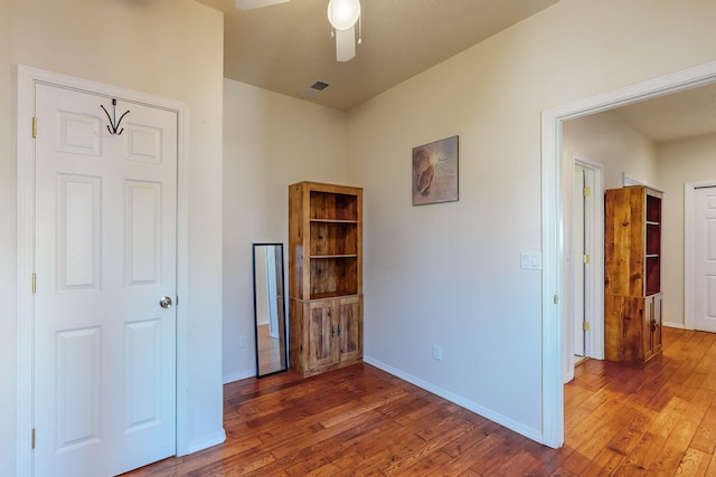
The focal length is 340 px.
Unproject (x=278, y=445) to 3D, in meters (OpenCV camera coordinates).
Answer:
(-0.52, 1.34, 2.17)

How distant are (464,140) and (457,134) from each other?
0.32 ft

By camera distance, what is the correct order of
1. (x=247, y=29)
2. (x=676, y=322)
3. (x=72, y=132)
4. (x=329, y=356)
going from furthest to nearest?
(x=676, y=322) > (x=329, y=356) > (x=247, y=29) > (x=72, y=132)

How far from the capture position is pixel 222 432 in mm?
2225

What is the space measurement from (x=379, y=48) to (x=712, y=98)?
3.60 m

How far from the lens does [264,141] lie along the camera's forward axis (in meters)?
3.44

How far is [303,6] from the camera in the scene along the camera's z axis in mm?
2162

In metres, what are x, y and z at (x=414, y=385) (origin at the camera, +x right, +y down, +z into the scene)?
(0.52, 1.36, 3.09)

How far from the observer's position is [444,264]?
289 cm

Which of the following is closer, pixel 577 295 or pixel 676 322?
pixel 577 295

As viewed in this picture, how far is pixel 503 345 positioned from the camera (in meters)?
2.46

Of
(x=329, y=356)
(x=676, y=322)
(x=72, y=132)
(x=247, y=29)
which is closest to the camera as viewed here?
(x=72, y=132)

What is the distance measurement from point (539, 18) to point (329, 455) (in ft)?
10.2

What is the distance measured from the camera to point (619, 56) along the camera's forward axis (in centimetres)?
188

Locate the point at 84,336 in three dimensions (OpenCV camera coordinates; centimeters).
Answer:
(-147, 53, 181)

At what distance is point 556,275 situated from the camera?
2172 millimetres

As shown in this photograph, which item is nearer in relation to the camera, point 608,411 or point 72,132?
point 72,132

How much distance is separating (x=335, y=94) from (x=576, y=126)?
7.98 ft

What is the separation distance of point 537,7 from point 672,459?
2926 mm

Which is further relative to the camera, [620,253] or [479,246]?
[620,253]

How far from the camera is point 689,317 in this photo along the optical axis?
495 centimetres

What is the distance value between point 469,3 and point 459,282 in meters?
1.97

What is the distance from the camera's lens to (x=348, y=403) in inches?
108
